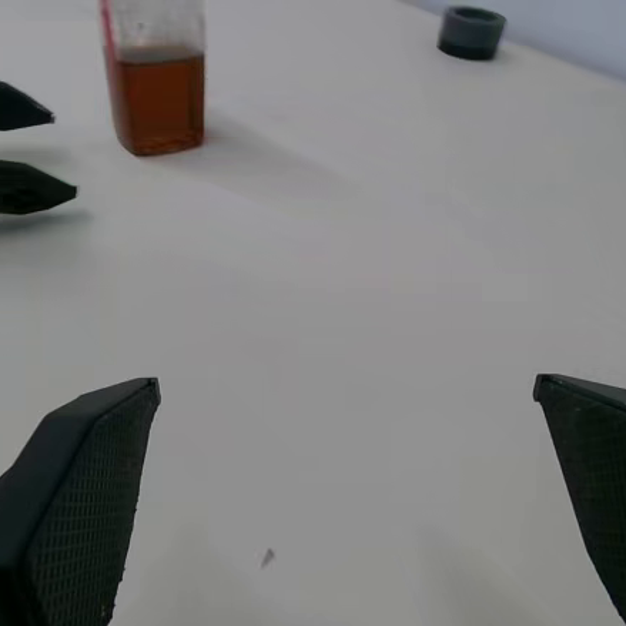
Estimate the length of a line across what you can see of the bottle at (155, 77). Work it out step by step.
True span: about 5.9 cm
Edges: (107, 77), (204, 77)
Span in the image = 204 - 107 = 97 px
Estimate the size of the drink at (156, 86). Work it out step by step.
True span: about 6.7 cm
Edges: (156, 47), (156, 153)
Span in the image = 153 - 47 = 106 px
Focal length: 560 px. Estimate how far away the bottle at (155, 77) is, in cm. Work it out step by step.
Distance = focal length * true span / span in the image = 560 * 5.9 / 97 = 34.1 cm
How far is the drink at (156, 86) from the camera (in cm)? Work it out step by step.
Distance = focal length * true span / span in the image = 560 * 6.7 / 106 = 35.4 cm
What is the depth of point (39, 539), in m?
0.06
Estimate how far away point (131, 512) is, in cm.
8.8
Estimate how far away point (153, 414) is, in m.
0.10
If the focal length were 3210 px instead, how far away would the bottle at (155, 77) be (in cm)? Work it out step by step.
Distance = focal length * true span / span in the image = 3210 * 5.9 / 97 = 195.2 cm
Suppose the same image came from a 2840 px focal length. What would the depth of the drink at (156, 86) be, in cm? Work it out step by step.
Distance = focal length * true span / span in the image = 2840 * 6.7 / 106 = 179.5 cm
